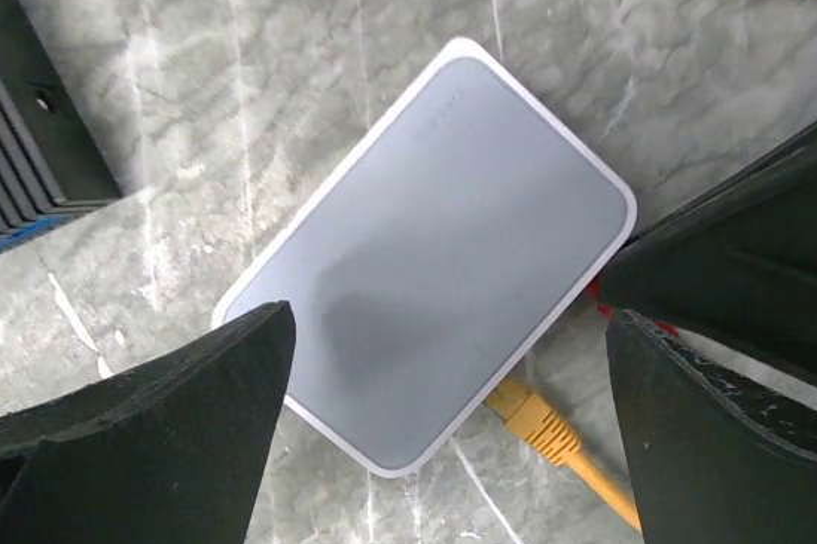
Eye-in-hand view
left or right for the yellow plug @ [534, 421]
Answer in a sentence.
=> Relative to the gripper, the yellow plug @ [534, 421] is on the right.
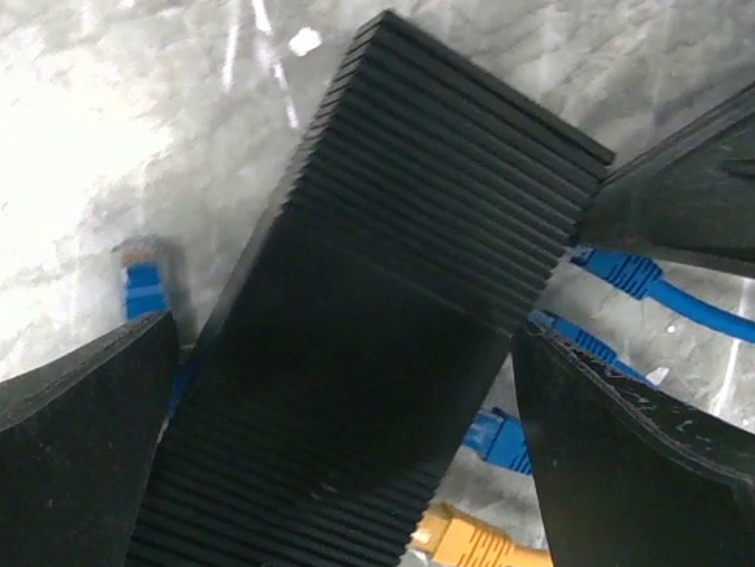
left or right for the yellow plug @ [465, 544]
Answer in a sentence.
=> Relative to the gripper, the yellow plug @ [465, 544] is on the right.
